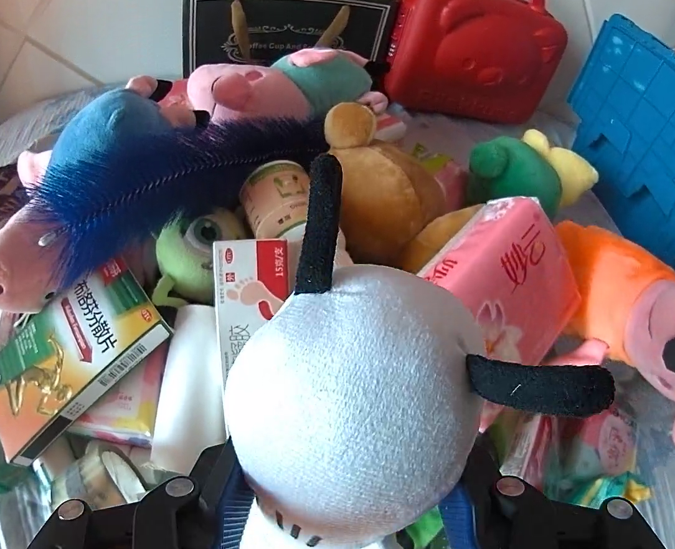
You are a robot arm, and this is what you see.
the surface at <190, 295> depth (from camera):
9.1 in.
camera depth of the surface at <284, 534>:
3.1 in.
the surface at <188, 174> z distance from camera:
8.8 in.
the surface at <284, 534>–the surface at <294, 194> distance:
7.7 in.
sensor-to-surface at <370, 318> distance:
3.0 in.
spatial distance the surface at <190, 295> to the surface at <188, 174>:
3.0 in.
camera range to the surface at <147, 195>:
8.1 in.
greater camera distance (the surface at <294, 194>, the surface at <448, 453>):
The surface at <294, 194>.
